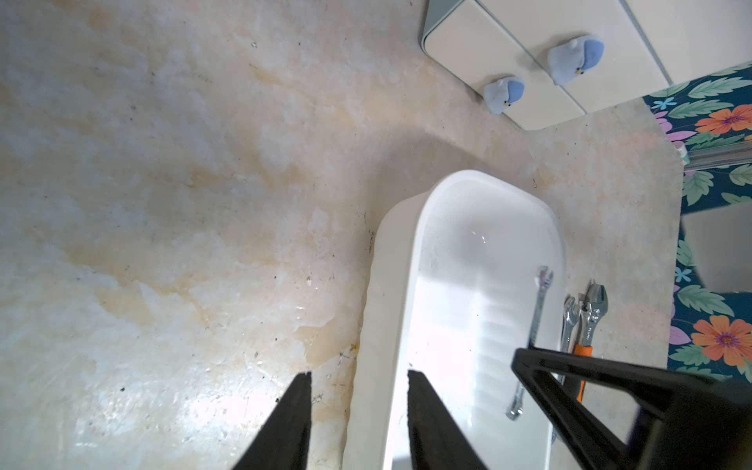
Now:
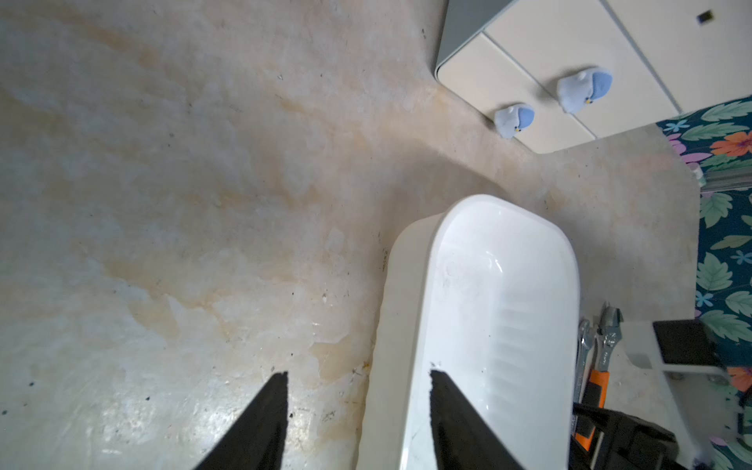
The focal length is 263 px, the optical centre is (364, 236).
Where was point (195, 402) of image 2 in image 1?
[175, 390]
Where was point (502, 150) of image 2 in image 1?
[491, 126]
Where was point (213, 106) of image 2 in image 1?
[179, 76]
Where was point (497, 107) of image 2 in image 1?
[486, 81]
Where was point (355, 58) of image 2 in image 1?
[336, 26]
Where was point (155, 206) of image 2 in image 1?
[119, 187]
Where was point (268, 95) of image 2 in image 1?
[241, 65]
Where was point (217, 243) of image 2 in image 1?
[191, 226]
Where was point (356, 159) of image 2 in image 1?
[339, 135]
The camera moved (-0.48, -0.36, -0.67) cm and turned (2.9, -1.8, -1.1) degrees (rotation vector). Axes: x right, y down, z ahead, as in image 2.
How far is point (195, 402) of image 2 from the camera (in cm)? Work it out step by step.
Match in image 1: (175, 390)
Lens distortion: small, but non-square pixels can throw off triangulation
Estimated depth ≈ 15.0 cm
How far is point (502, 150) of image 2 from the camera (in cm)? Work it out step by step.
Match in image 1: (491, 126)
Lens distortion: small
Corrected for the turn = (491, 126) rotated by (-2.9, 1.8, 1.1) degrees = (501, 142)
Parallax in y = 142 − 150 = -8 px, too small to triangulate
Estimated depth ≈ 27.9 cm
